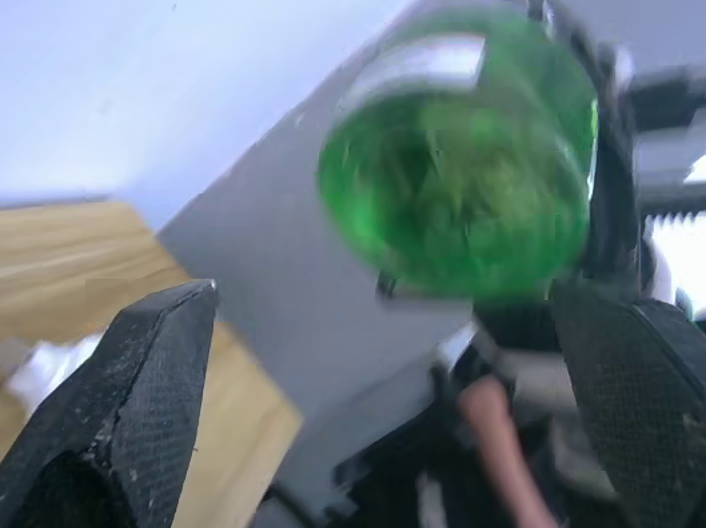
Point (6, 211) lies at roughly 39.8 centimeters from the camera.
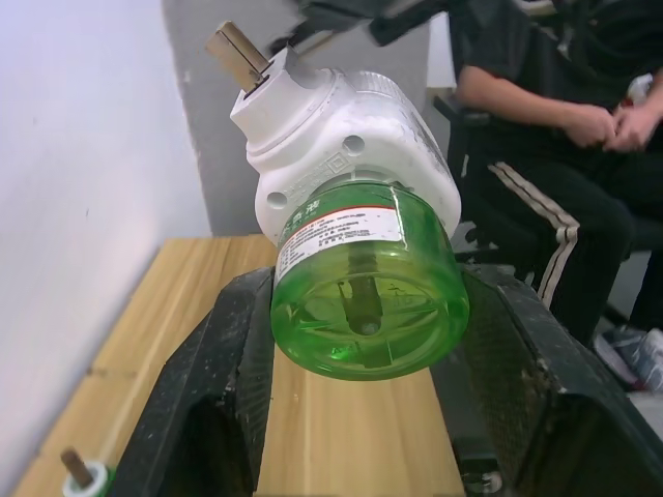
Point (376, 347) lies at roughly 8.9 centimeters from the camera.
